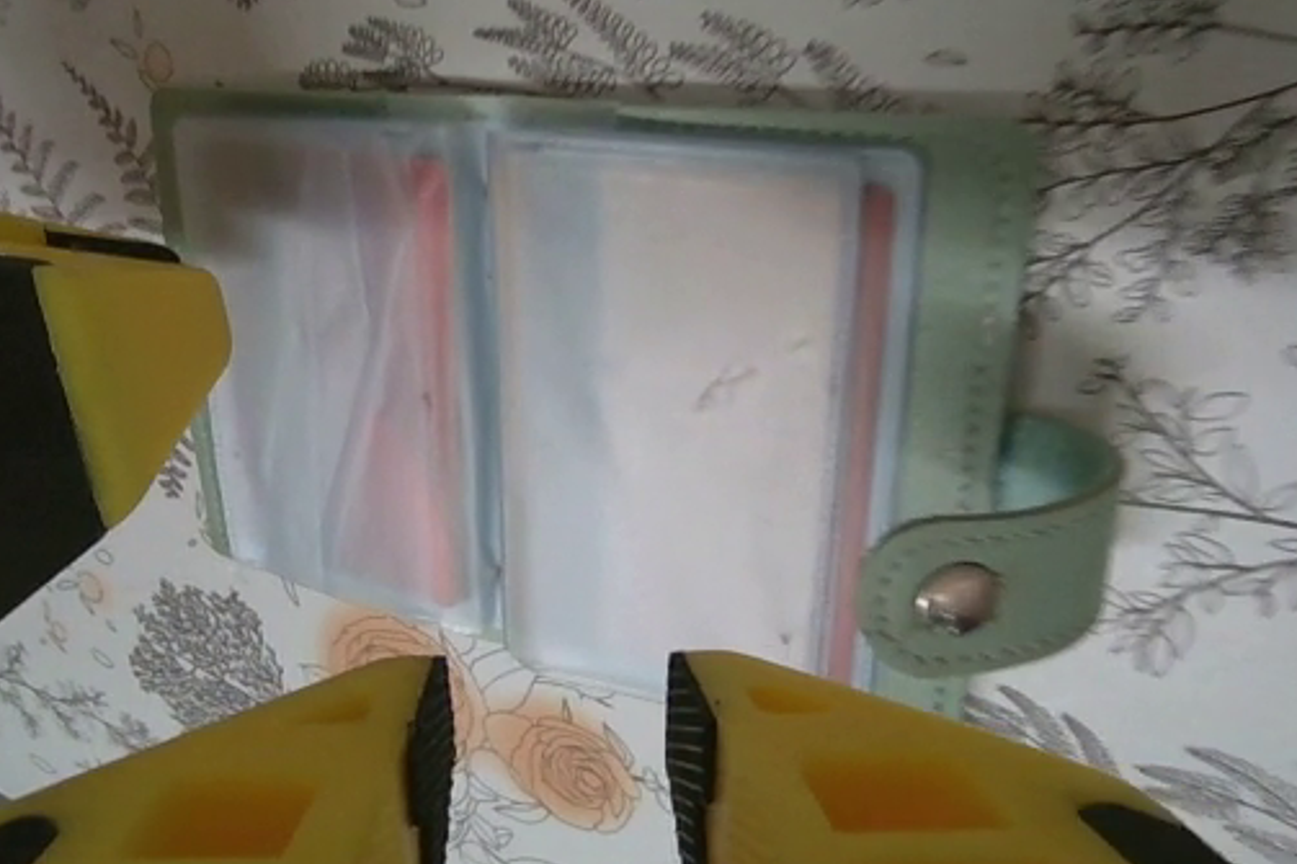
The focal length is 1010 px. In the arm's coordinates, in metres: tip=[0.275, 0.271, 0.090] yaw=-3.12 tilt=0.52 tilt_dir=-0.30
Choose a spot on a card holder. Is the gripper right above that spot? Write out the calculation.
Card holder: at (602, 390)
Going straight down, the gripper lands at: (788, 418)
Offset right in the image ≈ -0.032 m
Offset up in the image ≈ 0.000 m
Image right, in the arm's axes = (cos(yaw), sin(yaw)) = (cos(-3.12), sin(-3.12)) = (-1.000, -0.022)
Image up, in the arm's axes = (-sin(yaw), cos(yaw)) = (0.022, -1.000)
Move = offset right · image right + offset up · image up = -0.032 · (-1.000, -0.022) + 0.000 · (0.022, -1.000) = (0.032, 0.001) m
New position = tip + move = (0.275, 0.271) + (0.032, 0.001) = (0.307, 0.272) m
Distance to move = √(0.032² + 0.001²) = 0.032 m
Lined up (within 0.02 m)? 0.032 ≥ 0.02, so no
